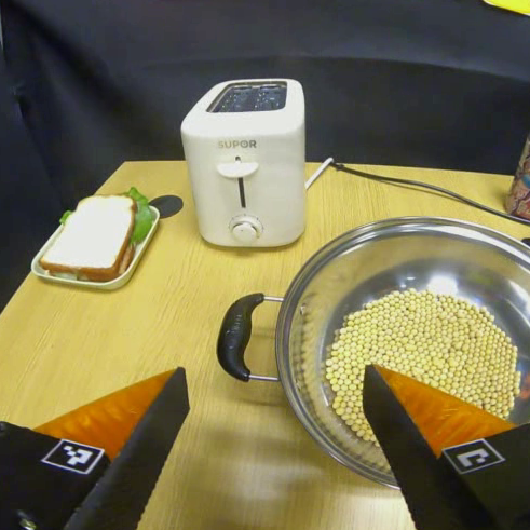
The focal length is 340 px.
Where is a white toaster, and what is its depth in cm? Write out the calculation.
Pixel: (245, 123)
Edges: (187, 164), (304, 162)
Apparent size = √((304 - 187)² + (164 - 162)²) = 117 px
True size ≈ 11.1 cm
Depth = focal length · true size / apparent size = 340 · 11.1 / 117 = 32.3 cm
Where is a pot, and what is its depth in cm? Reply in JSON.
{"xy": [408, 253], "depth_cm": 31.0}
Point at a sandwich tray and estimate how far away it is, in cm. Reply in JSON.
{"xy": [43, 274], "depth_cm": 31.4}
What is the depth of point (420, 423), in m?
0.092
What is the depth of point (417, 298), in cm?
30.9
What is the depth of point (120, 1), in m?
0.423
